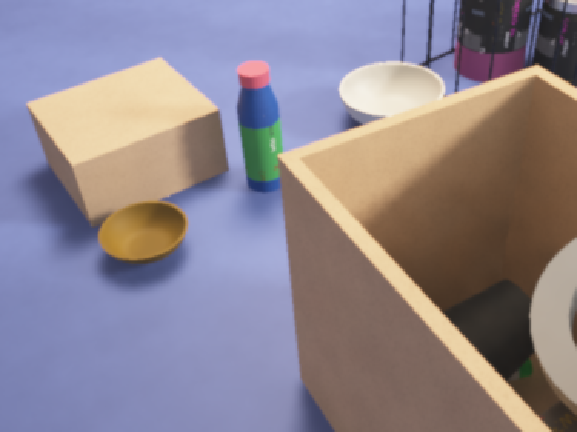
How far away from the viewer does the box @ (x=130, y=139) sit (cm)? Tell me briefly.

Looks like 72cm.

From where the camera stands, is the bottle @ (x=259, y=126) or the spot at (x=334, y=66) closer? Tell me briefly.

The bottle @ (x=259, y=126), by the look of it.

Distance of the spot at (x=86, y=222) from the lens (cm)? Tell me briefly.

I'd estimate 75cm.

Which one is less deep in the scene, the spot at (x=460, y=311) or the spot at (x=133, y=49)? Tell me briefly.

The spot at (x=460, y=311), by the look of it.

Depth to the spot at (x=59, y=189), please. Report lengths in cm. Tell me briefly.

80cm from the camera.

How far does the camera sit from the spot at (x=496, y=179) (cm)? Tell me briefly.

Approximately 53cm.

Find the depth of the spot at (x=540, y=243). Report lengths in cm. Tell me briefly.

I'd estimate 55cm.

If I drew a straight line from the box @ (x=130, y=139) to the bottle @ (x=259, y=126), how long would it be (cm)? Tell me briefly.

That's roughly 13cm.

